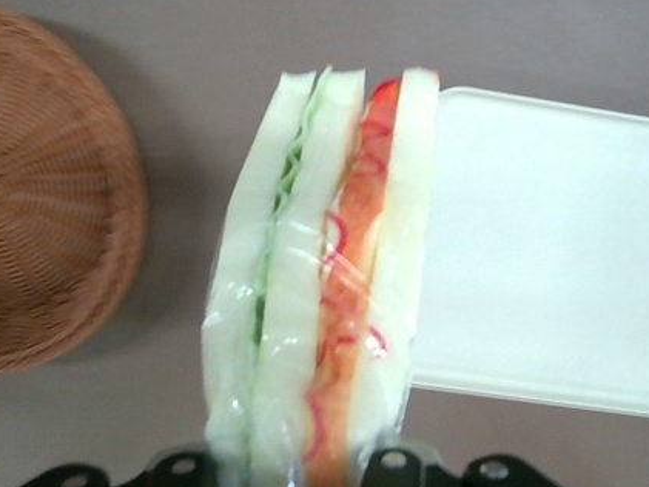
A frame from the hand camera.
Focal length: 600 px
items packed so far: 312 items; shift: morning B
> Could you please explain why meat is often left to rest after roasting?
Resting lets the juices settle back through the meat, so it stays moist when it is carved.
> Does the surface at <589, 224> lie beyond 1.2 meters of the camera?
no
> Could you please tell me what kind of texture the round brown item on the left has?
A woven, wicker-like texture.
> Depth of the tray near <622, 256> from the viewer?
0.499 meters
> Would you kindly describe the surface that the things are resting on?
They are on a plain, greyish-brown surface.
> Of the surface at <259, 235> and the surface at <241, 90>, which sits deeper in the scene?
the surface at <241, 90>
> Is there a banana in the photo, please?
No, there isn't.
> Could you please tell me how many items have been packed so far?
So far, 312 items have been packed.
